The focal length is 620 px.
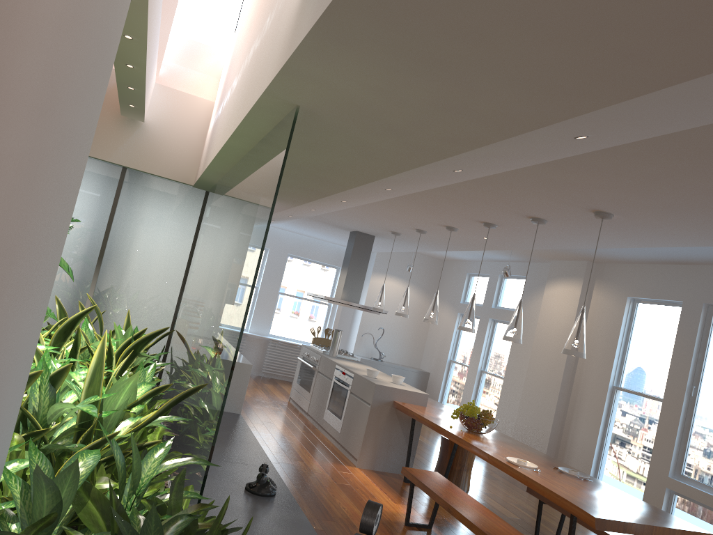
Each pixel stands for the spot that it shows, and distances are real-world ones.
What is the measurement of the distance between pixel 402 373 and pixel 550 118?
8693mm

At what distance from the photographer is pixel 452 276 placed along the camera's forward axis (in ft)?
35.1

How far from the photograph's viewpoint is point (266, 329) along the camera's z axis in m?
10.6

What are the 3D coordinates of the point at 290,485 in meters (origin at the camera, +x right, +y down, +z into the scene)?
(-0.53, 1.76, 4.98)

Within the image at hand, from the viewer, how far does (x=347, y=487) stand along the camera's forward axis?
530 cm

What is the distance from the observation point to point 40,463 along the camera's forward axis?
188 centimetres

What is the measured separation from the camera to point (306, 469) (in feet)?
18.1

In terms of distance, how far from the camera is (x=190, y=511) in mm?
2037

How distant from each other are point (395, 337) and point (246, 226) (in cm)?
804

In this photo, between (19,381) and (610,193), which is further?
(610,193)

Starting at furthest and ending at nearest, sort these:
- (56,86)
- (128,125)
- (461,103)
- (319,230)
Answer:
(319,230)
(128,125)
(461,103)
(56,86)

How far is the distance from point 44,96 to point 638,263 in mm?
6516

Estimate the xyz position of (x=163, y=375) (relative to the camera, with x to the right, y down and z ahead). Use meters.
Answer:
(-1.69, 0.95, 5.43)

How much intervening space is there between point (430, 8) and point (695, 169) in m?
2.03

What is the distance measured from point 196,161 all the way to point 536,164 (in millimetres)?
3467

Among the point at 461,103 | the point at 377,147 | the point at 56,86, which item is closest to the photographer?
the point at 56,86

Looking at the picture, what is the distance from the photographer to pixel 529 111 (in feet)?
6.65

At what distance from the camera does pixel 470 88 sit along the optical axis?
1960 millimetres

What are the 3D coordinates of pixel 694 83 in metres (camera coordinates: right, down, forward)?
(0.89, -0.48, 1.62)

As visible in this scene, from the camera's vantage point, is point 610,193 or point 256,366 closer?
point 610,193

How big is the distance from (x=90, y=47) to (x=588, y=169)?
259 cm

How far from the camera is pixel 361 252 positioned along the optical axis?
329 inches

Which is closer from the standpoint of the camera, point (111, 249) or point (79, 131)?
point (79, 131)
